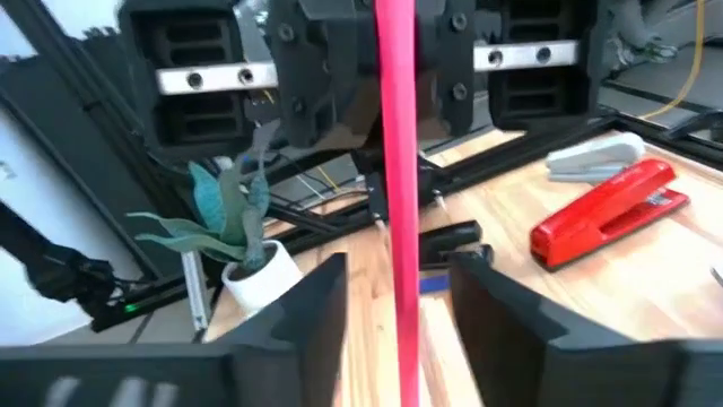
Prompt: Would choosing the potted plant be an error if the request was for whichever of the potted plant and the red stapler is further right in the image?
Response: yes

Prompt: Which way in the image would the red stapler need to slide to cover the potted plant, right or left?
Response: left

